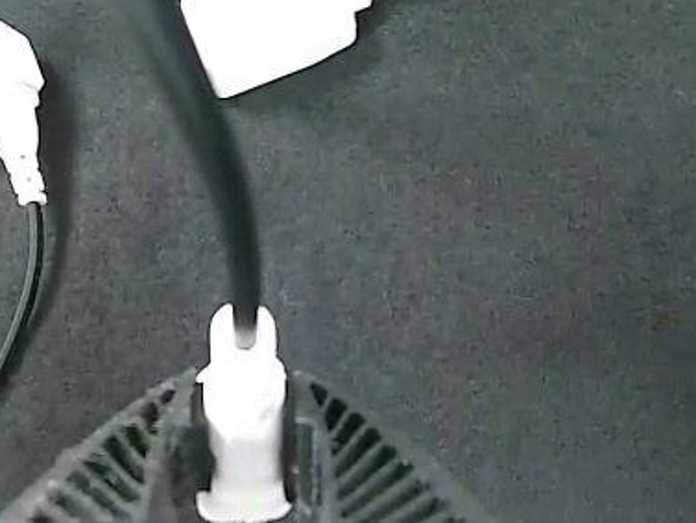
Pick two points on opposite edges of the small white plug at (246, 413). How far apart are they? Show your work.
Real size ≈ 1.2 cm
Edges: (205, 413), (283, 413)
Apparent size = 283 - 205 = 78 px
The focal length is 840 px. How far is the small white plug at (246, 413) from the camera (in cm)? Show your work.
Distance from the camera = focal length * real size / apparent size = 840 * 1.2 / 78 = 12.9 cm
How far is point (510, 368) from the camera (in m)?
0.234
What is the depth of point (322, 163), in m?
0.258
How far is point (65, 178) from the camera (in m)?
0.271
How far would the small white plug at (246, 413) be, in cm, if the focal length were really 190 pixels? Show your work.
Distance from the camera = focal length * real size / apparent size = 190 * 1.2 / 78 = 2.9 cm
